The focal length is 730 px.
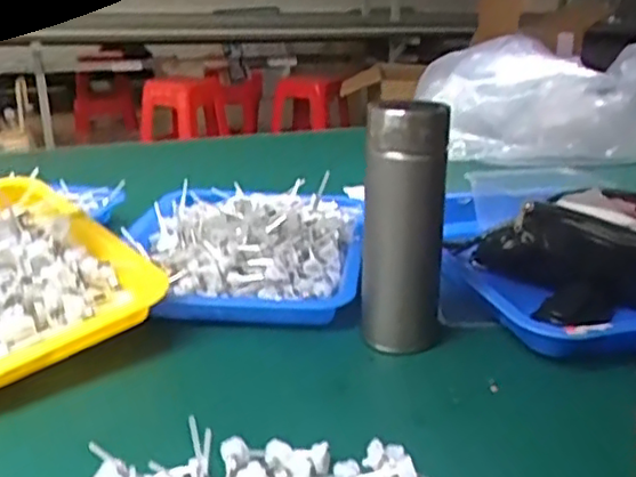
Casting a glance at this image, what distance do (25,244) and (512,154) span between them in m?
0.736

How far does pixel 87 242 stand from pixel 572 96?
78.7 centimetres

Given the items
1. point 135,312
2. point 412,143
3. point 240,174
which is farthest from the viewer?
point 240,174

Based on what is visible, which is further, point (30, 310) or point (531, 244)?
point (531, 244)

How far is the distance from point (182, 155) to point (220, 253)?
28.6 centimetres

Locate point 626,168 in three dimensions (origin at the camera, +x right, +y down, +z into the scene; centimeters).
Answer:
(47.2, -10.8, 109.3)

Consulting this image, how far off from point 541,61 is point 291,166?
1.579 ft

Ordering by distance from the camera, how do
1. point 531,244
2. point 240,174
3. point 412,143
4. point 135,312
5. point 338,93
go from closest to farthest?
1. point 412,143
2. point 135,312
3. point 531,244
4. point 240,174
5. point 338,93

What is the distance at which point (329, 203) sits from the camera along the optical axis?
0.831 m

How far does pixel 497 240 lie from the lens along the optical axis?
714mm

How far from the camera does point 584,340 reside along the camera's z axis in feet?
1.832

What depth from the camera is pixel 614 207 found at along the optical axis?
0.681 m

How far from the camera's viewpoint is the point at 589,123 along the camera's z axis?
1091 mm

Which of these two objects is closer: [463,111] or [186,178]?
[186,178]

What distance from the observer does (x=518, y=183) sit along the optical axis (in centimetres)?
96.4

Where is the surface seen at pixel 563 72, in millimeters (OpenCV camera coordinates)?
(378, -256, 1102)

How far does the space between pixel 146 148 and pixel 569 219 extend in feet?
1.946

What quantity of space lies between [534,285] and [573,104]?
1.766 feet

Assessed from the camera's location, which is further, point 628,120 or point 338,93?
point 338,93

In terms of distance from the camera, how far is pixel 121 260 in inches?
25.91

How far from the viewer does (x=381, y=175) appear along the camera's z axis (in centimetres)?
57.7

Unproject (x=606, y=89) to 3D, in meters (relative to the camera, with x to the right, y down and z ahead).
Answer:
(0.456, -0.235, 1.127)

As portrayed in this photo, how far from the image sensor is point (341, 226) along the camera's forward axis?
30.55 inches
